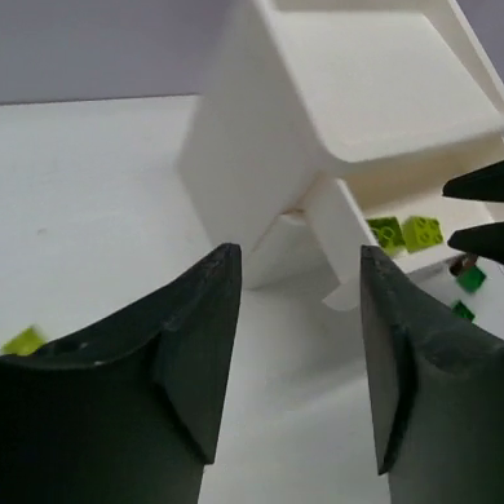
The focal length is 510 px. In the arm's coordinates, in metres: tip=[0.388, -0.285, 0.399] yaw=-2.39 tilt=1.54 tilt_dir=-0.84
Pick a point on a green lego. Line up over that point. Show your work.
Green lego: at (423, 233)
Spot straight below the gripper: (123, 468)
Error right in the picture ≈ 0.197 m
Error up in the picture ≈ 0.177 m
Picture right, in the arm's axes = (cos(yaw), sin(yaw)) = (cos(-2.39), sin(-2.39)) = (-0.731, -0.683)
Picture up, in the arm's axes = (-sin(yaw), cos(yaw)) = (0.683, -0.731)
Move = error right × picture right + error up × picture up = 0.197 × (-0.731, -0.683) + 0.177 × (0.683, -0.731) = (-0.023, -0.264) m
Goal = tip + move = (0.388, -0.285) + (-0.023, -0.264) = (0.365, -0.549) m
Length of the move = √((-0.023)² + (-0.264)²) = 0.265 m
Lined up already (within 0.02 m)? 0.265 ≥ 0.02, so no
